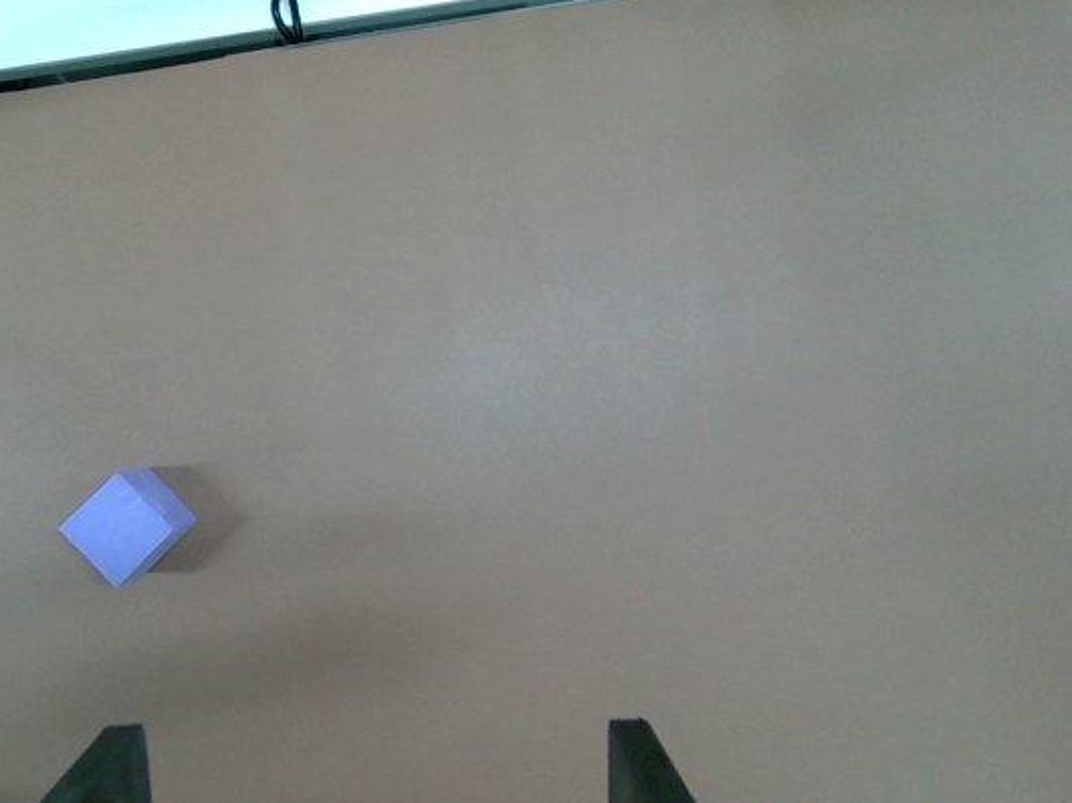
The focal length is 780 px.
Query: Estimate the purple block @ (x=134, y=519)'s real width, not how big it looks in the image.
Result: ~74 mm
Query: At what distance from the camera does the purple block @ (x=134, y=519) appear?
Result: ~549 mm
